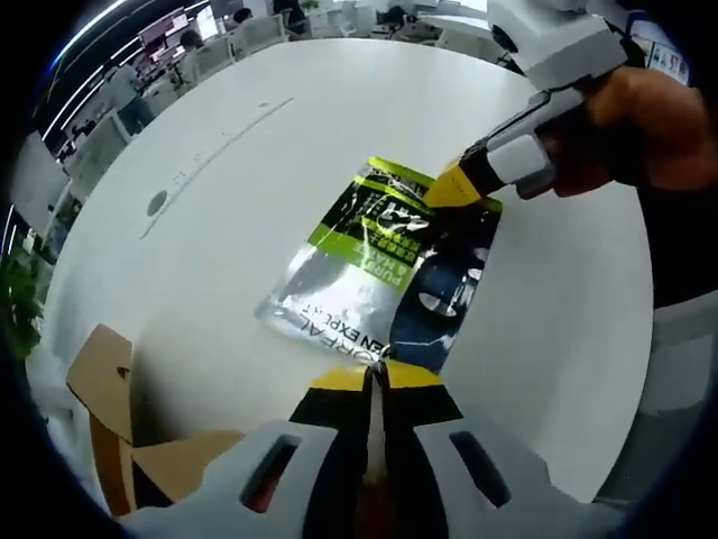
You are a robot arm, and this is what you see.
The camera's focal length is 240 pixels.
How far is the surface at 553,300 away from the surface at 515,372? 6.3 centimeters
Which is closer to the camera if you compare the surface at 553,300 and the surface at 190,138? the surface at 553,300
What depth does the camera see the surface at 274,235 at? 17.2 centimeters
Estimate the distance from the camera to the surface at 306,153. 21.3 centimeters
